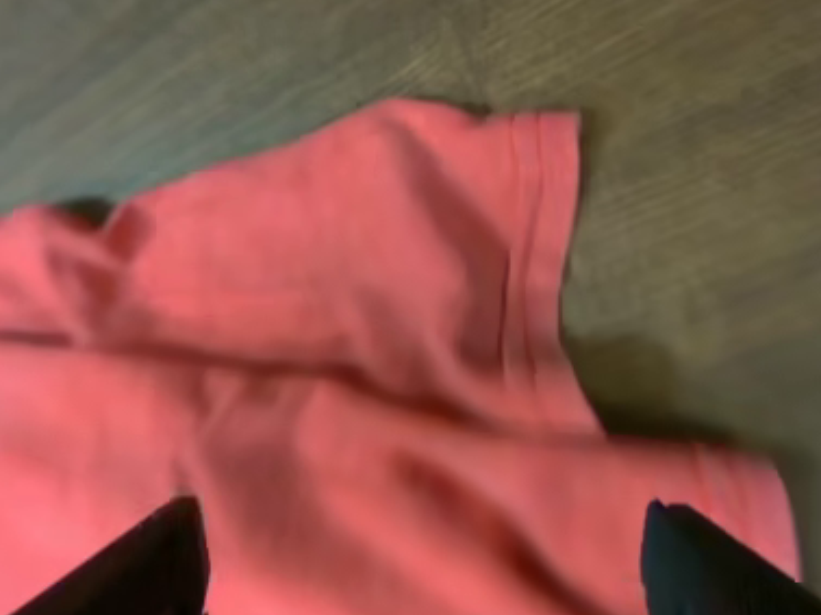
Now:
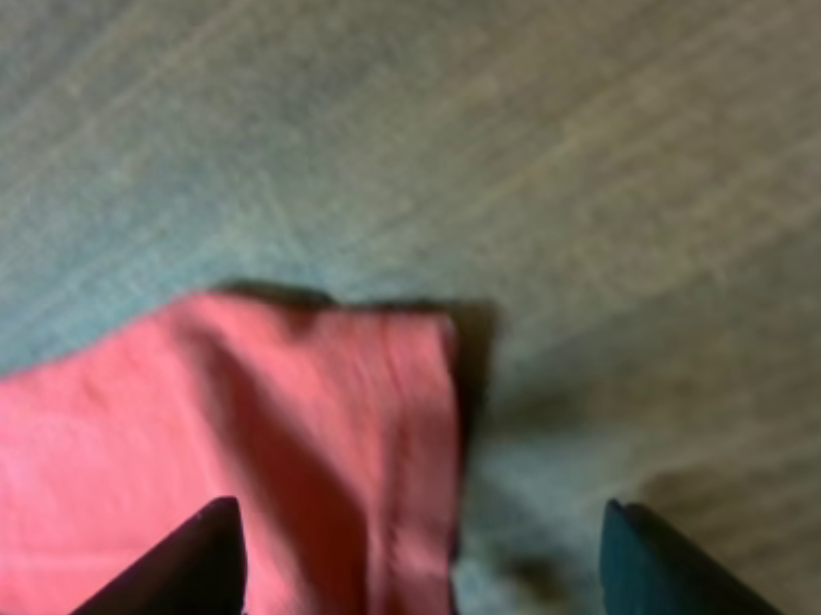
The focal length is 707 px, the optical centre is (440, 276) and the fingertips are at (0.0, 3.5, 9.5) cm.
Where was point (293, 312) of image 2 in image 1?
[469, 113]
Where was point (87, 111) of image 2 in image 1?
out of view
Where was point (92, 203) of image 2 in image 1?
[303, 43]
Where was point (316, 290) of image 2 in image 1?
[478, 104]
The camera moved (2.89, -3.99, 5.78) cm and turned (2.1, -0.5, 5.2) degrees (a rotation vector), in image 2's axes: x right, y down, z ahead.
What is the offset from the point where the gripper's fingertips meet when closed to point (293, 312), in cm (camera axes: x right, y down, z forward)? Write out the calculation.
In image 1: (469, 113)
Lens distortion: small
Without the rotation = (469, 113) rotated by (-2.1, 0.5, -5.2) degrees = (461, 138)
Shift in y = 138 − 312 = -174 px
Pixels from centre = 138 − 276 = -138 px
Depth = (focal length × move down − pixels from centre × move ahead) / shift = (707 × (-3.99) − (-138) × 5.78) / (-174) = (-2820.93 − (-797.64)) / (-174) = -2023.29 / (-174) = 11.6 cm
Right of the camera = (x − centre x) × depth / focal length = (293 − 440) × 11.6 / 707 = -2.4 cm
Down from the camera = (y − centre y) × depth / focal length = (312 − 276) × 11.6 / 707 = 0.6 cm
Offset = (right, down, depth) − fingertips = (-2.4, 0.6, 11.6) − (0.0, 3.5, 9.5) = (-2.4, -2.9, 2.1) cm
Between the fingers? no
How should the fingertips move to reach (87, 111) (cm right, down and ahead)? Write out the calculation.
In image 1: out of view, so can't triangulate
Depth ≈ 14.3 cm
Right of the camera = (x − centre x) × depth / focal length = (87 − 440) × 14.3 / 707 = -7.1 cm
Down from the camera = (y − centre y) × depth / focal length = (111 − 276) × 14.3 / 707 = -3.3 cm
Offset = (right, down, depth) − fingertips = (-7.1, -3.3, 14.3) − (0.0, 3.5, 9.5) = (-7.1, -6.8, 4.8) cm
Between the fingers? no
